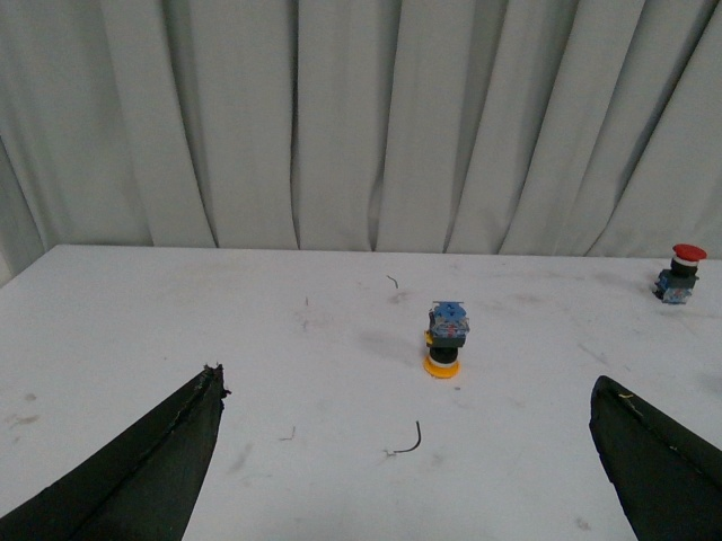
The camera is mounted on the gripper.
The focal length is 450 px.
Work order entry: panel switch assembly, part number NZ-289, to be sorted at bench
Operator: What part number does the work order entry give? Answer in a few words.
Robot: NZ-289
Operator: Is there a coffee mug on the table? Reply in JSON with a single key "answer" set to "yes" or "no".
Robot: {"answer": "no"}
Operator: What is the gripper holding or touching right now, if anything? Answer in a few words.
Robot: Nothing
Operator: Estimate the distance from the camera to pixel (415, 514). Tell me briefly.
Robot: About 34.2cm from the camera.
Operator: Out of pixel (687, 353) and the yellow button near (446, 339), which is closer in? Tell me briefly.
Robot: the yellow button near (446, 339)
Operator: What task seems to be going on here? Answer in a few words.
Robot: Probably picking up push-button switches
